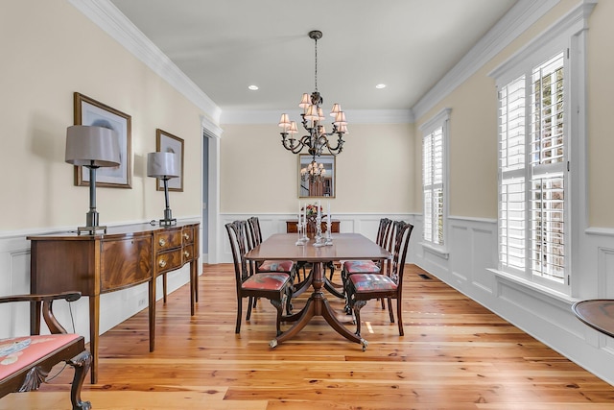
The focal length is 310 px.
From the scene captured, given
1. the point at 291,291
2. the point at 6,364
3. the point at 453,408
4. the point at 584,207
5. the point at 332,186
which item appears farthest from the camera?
the point at 332,186

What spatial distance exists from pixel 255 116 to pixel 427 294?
400 cm

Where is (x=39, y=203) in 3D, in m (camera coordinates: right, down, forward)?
(-1.77, -0.01, 2.03)

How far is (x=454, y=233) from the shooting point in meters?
3.92

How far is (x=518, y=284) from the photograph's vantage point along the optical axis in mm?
2617

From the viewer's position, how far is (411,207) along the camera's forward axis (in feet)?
18.1

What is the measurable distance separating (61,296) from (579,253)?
10.3 ft

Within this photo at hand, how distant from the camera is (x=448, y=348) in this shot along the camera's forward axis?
2.31m

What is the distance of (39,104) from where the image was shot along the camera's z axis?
6.63 feet

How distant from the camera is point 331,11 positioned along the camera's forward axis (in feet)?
8.70

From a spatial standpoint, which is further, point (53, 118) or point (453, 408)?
point (53, 118)

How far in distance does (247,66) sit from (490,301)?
148 inches

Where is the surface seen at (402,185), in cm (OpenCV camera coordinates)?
(172, -35, 552)

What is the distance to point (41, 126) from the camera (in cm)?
204

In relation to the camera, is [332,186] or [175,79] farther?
[332,186]

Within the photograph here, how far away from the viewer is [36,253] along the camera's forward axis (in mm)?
1864

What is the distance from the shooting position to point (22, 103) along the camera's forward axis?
1.91 meters

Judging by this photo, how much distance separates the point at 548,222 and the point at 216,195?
4638 millimetres

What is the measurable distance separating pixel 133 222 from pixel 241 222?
106cm

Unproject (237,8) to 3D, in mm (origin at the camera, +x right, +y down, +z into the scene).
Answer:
(-598, -1690, 2627)

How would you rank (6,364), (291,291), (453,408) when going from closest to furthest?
1. (6,364)
2. (453,408)
3. (291,291)

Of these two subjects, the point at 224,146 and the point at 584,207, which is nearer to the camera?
the point at 584,207

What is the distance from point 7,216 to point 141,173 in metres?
1.38
